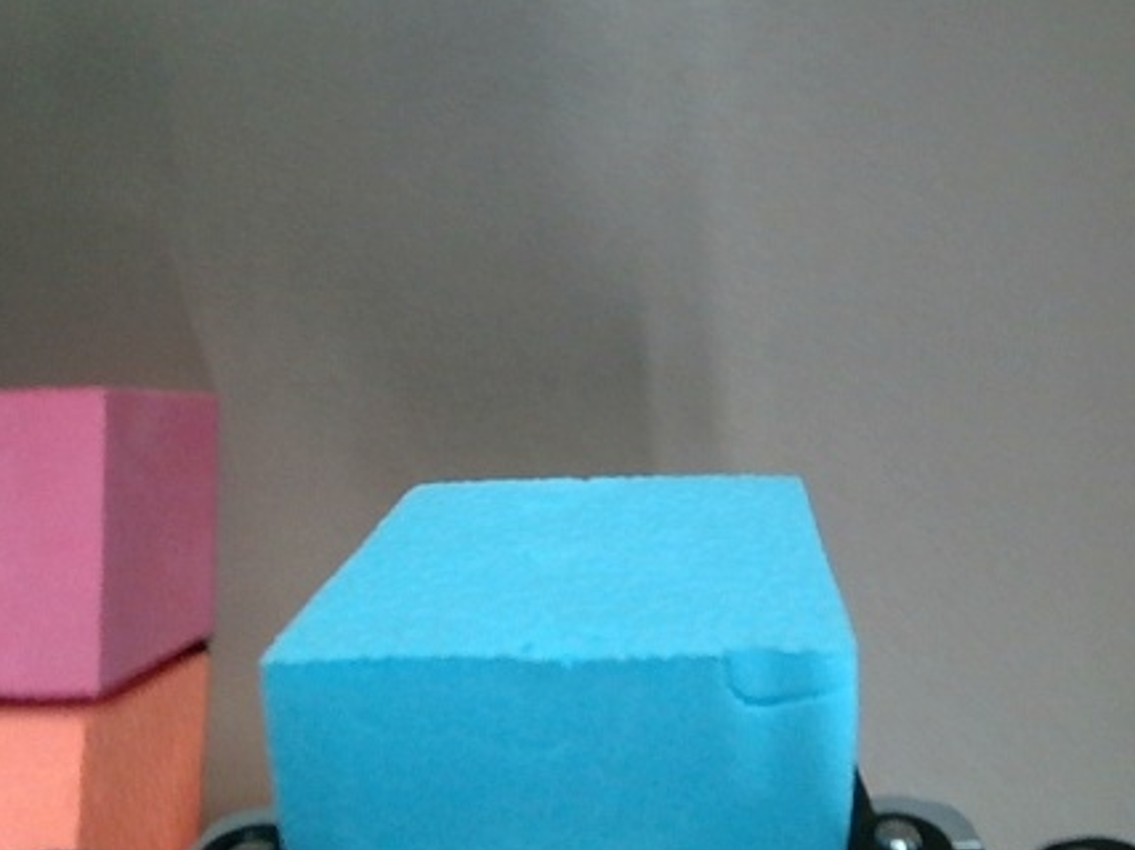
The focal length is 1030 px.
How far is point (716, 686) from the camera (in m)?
0.102
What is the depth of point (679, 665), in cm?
10.1
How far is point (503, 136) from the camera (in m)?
0.271
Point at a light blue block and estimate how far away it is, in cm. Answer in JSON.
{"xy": [564, 702], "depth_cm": 10.2}
